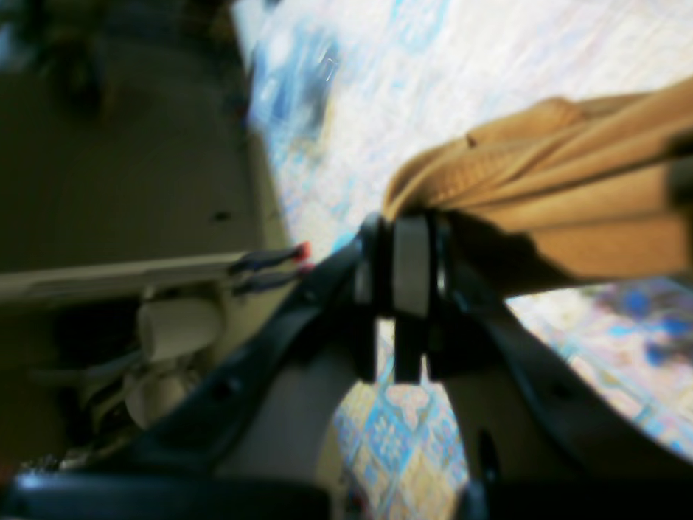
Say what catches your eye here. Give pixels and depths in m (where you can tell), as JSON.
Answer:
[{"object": "t-shirt", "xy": [587, 192]}, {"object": "table", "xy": [660, 347], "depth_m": 0.295}]

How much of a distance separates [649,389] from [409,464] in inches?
14.02

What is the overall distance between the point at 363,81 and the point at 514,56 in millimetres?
239

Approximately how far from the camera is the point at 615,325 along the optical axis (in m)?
0.322

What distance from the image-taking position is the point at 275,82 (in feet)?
2.178

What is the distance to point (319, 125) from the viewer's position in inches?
26.19

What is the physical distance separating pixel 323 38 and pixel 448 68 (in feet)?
0.870

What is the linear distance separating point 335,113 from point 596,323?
1.541ft

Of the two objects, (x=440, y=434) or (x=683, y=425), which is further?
(x=440, y=434)

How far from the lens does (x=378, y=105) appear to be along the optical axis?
542mm

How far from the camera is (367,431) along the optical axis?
0.637 meters

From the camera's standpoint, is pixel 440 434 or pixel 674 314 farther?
pixel 440 434

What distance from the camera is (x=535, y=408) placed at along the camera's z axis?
2.23 inches

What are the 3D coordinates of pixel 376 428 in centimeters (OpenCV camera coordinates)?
(4.9, 26.0, 61.8)

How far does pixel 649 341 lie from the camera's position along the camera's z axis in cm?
30.2

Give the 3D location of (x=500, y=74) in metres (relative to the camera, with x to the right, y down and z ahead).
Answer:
(0.157, -0.189, 0.389)

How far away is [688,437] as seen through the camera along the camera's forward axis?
11.15 inches

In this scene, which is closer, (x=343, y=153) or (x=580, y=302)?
(x=580, y=302)
